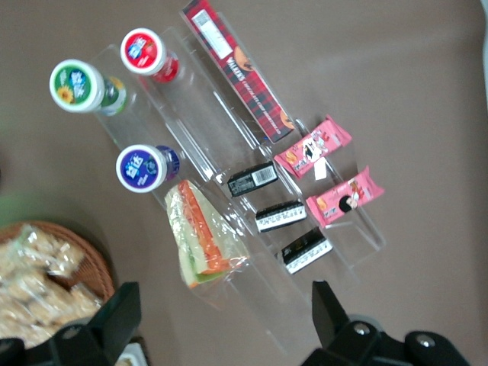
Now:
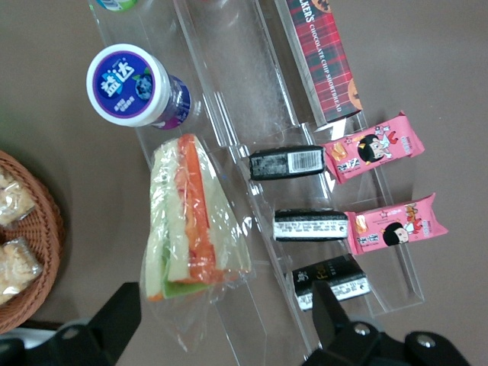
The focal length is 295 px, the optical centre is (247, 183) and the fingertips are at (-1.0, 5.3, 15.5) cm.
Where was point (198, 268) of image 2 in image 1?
[212, 261]
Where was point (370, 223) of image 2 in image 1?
[327, 201]
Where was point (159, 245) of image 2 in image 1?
[186, 255]
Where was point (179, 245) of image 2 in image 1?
[198, 252]
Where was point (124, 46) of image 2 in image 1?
[134, 147]
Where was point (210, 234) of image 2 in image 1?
[214, 240]
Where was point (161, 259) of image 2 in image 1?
[189, 263]
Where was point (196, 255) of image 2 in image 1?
[209, 254]
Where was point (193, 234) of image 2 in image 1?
[204, 243]
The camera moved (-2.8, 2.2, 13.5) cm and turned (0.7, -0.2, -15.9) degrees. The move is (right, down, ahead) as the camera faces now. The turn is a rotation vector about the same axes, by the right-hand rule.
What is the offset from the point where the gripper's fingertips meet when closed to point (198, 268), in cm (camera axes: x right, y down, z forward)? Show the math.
Same point in image 1: (212, 261)
Lens distortion: small, but the parallax is too slight for a reliable depth
Estimated depth ≈ 19.7 cm
Right of the camera = (x - centre x) × depth / focal length = (198 - 247) × 19.7 / 295 = -3.3 cm
Down from the camera = (y - centre y) × depth / focal length = (268 - 183) × 19.7 / 295 = 5.7 cm
Offset = (right, down, depth) - fingertips = (-3.3, 5.7, 19.7) - (-1.0, 5.3, 15.5) = (-2.3, 0.4, 4.2) cm
Between the fingers? no
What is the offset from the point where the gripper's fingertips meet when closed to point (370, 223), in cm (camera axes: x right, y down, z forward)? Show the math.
Same point in image 1: (327, 201)
Lens distortion: small
Corrected for the turn = (327, 201) rotated by (-0.7, 0.2, 15.9) degrees = (320, 226)
Parallax in x = 320 - 370 = -50 px
Pixels from centre = 320 - 247 = 73 px
Depth = (focal length × move right - pixels from centre × move ahead) / parallax = (295 × (-2.8) - 73 × 13.5) / (-50) = (-826 - 985.5) / (-50) = -1811.5 / (-50) = 36.2 cm
Right of the camera = (x - centre x) × depth / focal length = (370 - 247) × 36.2 / 295 = 15.1 cm
Down from the camera = (y - centre y) × depth / focal length = (223 - 183) × 36.2 / 295 = 4.9 cm
Offset = (right, down, depth) - fingertips = (15.1, 4.9, 36.2) - (-1.0, 5.3, 15.5) = (16.1, -0.4, 20.7) cm
Between the fingers? no
